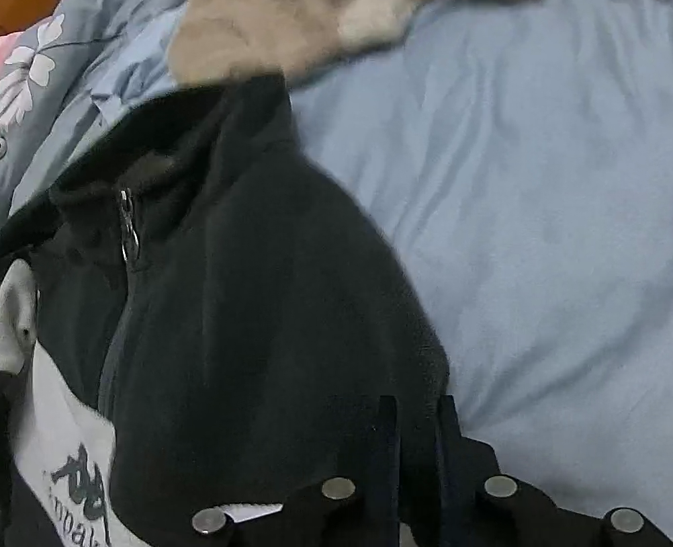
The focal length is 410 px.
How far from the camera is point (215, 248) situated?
7.06 inches

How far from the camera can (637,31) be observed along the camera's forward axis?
0.17 metres

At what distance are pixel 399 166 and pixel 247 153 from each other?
0.08 metres

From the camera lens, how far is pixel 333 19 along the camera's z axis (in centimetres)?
25.6

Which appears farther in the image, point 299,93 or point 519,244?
point 299,93

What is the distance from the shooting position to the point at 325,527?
0.07 meters

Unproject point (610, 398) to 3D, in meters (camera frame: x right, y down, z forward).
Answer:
(0.093, 0.043, 0.115)

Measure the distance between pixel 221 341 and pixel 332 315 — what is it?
4.6 cm

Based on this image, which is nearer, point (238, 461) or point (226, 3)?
point (238, 461)

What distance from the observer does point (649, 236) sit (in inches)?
4.89

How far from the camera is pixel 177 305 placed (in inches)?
7.12

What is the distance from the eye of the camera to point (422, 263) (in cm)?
16.7

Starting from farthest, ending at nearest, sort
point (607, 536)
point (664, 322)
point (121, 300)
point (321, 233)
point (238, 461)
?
1. point (121, 300)
2. point (321, 233)
3. point (238, 461)
4. point (664, 322)
5. point (607, 536)

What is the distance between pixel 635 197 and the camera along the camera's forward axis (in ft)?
0.43

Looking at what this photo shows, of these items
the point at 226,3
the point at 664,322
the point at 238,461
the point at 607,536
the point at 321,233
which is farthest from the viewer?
the point at 226,3

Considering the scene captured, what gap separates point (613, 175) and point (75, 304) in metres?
0.34

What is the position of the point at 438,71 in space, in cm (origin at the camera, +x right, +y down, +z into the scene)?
(5.7, -12.3, 22.2)

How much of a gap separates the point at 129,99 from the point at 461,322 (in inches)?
16.42

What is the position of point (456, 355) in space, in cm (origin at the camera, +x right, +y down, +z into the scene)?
(4.4, 3.0, 14.5)

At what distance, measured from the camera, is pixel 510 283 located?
146 millimetres

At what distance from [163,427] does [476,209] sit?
0.527 ft
